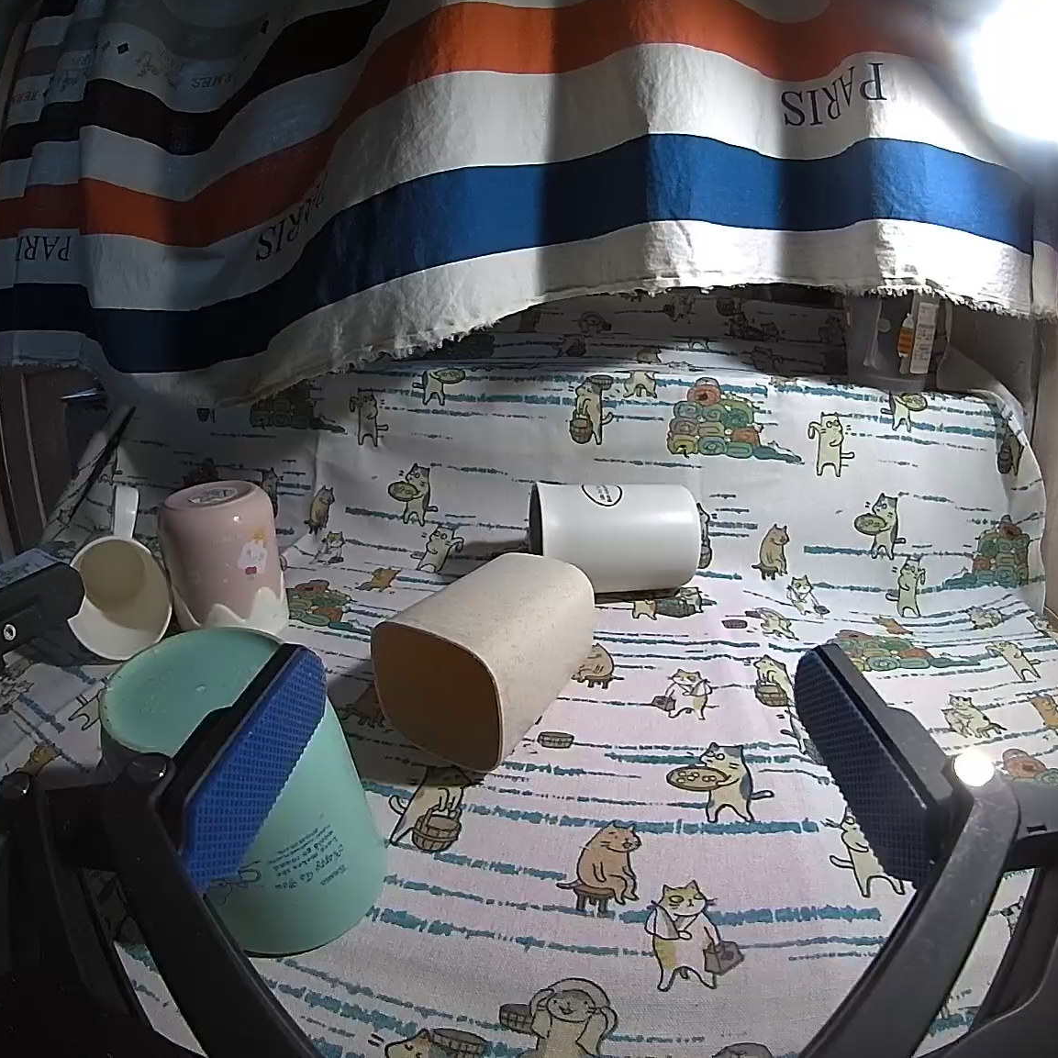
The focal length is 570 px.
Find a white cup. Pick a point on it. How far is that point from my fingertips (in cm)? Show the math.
Where the fingertips would meet: at (568, 639), depth ≈ 12.9 cm
White cup: at (636, 538), depth ≈ 36.8 cm
Ahead = object depth - fingertip depth = 36.8 - 12.9 = 23.9 cm
Right of the fingertips ≈ 4.7 cm
Down from the fingertips ≈ -0.1 cm
Distance = √(ahead² + right² + down²) = √(23.9² + 4.7² + (-0.1)²) = 24.4 cm
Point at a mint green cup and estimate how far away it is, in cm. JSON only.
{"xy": [310, 877], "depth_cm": 12.5}
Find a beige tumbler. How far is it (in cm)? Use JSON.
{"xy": [468, 666], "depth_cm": 20.8}
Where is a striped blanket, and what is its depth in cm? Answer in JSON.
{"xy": [315, 124], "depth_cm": 39.7}
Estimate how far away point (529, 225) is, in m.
0.380
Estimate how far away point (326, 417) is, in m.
0.484
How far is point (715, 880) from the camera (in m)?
0.165
